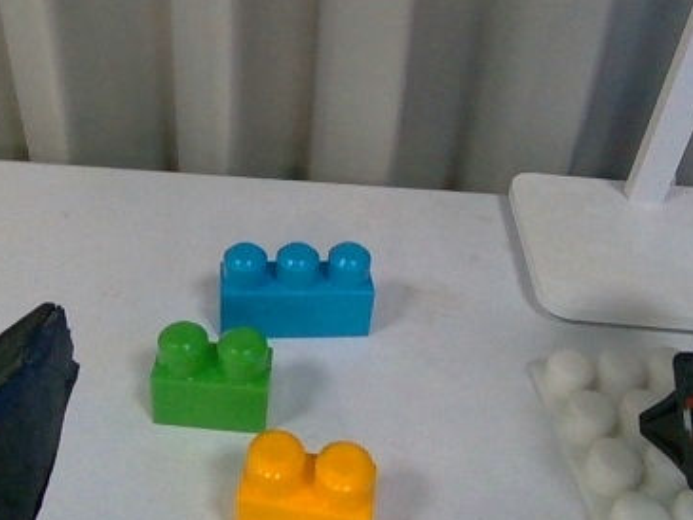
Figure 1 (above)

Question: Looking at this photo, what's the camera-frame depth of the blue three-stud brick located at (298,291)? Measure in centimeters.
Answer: 47.1

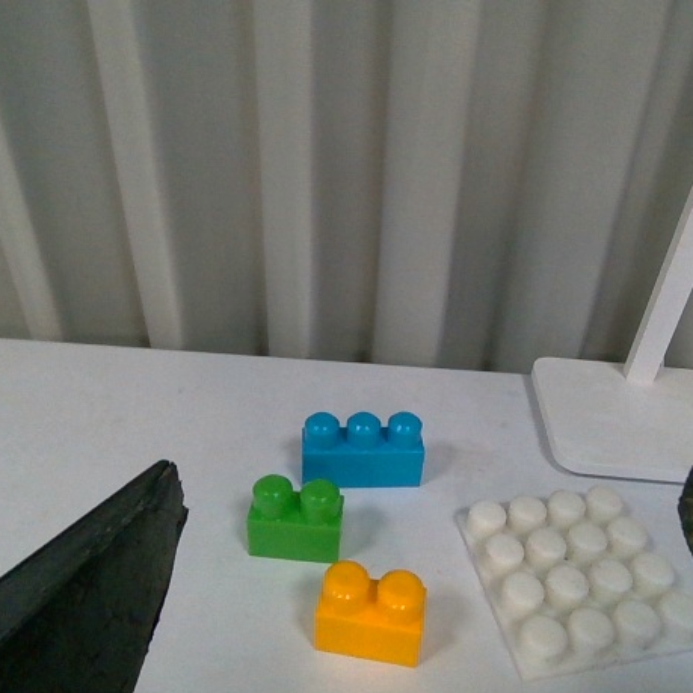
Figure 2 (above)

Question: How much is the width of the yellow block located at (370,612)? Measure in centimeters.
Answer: 6.3

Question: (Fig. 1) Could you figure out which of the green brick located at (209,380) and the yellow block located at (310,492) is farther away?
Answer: green brick

